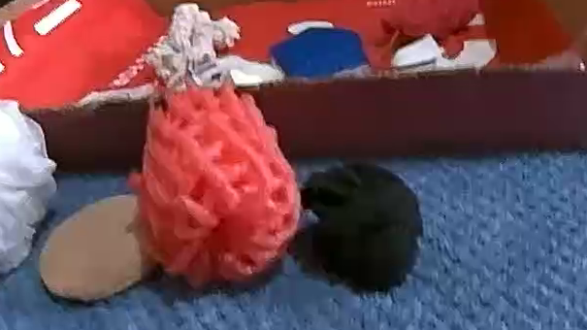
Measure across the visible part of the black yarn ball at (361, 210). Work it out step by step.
Actual size ≈ 4.1 cm
Edge pixels: (360, 163), (363, 289)
Size in pixels = sqrt((363 - 360)^2 + (289 - 163)^2) = 126 px
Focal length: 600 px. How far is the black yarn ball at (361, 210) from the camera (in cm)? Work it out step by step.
Distance from the camera = focal length * actual size / size in pixels = 600 * 4.1 / 126 = 19.5 cm
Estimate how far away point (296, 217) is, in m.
0.181
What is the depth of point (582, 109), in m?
0.224
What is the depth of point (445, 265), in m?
0.193
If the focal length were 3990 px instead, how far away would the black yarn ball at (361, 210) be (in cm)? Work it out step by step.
Distance from the camera = focal length * actual size / size in pixels = 3990 * 4.1 / 126 = 129.8 cm
